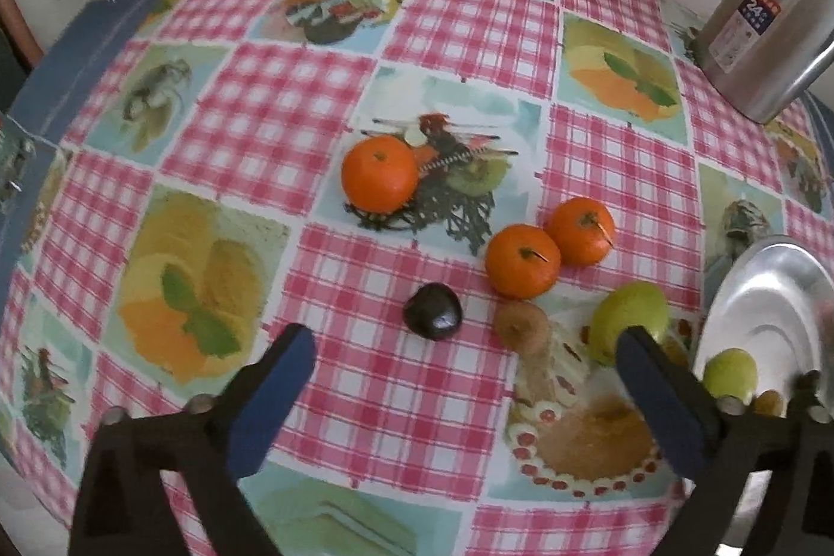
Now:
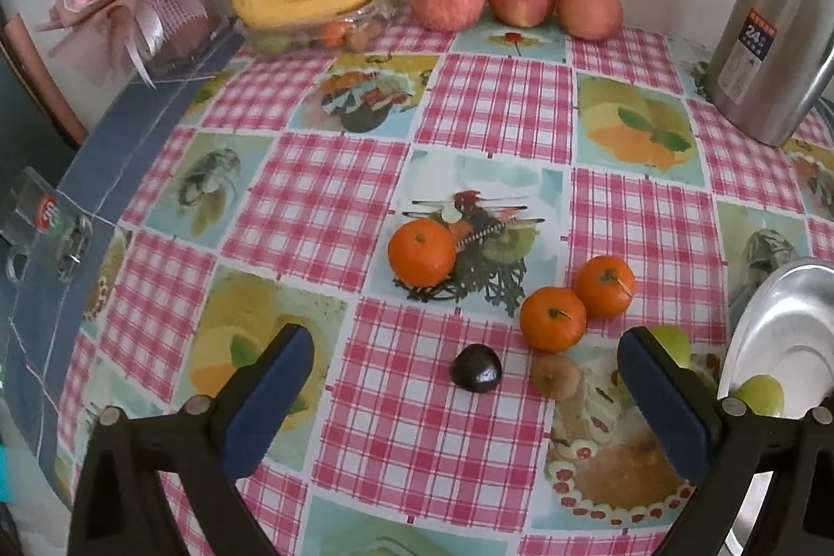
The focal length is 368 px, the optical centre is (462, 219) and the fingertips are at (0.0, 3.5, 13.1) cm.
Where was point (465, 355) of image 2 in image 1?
[421, 295]
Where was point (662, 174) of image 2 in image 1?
[645, 125]
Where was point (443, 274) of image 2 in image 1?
[401, 201]
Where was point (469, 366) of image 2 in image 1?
[426, 309]
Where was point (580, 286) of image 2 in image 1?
[554, 229]
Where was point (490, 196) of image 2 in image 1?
[460, 121]
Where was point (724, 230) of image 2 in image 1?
[704, 194]
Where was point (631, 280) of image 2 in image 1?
[611, 228]
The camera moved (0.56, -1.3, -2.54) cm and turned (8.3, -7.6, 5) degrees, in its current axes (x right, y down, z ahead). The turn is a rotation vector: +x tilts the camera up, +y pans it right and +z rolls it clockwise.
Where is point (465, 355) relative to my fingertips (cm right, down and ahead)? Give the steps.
Match in image 1: (421, 295)
Lens distortion: too large to triangulate
Estimated depth ≈ 18.4 cm
Right of the camera ≈ 0.2 cm
Down from the camera ≈ 7.2 cm
Offset = (right, down, depth) - fingertips = (0.2, 7.2, 18.4) - (0.0, 3.5, 13.1) = (0.2, 3.7, 5.3) cm
Between the fingers? no
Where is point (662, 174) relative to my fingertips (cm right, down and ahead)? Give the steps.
Match in image 1: (645, 125)
Lens distortion: too large to triangulate
Estimated depth ≈ 26.0 cm
Right of the camera ≈ 15.9 cm
Down from the camera ≈ -3.6 cm
Offset = (right, down, depth) - fingertips = (15.9, -3.6, 26.0) - (0.0, 3.5, 13.1) = (15.9, -7.1, 12.9) cm
Between the fingers? no
